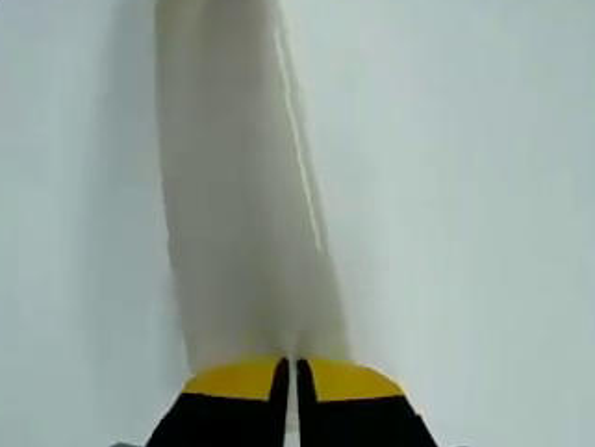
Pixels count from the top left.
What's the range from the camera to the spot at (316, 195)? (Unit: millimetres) 162
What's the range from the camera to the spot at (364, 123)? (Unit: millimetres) 168
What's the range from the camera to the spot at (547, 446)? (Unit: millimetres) 139
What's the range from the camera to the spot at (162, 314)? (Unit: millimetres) 155
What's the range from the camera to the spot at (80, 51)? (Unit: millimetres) 180
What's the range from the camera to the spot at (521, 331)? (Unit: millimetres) 150
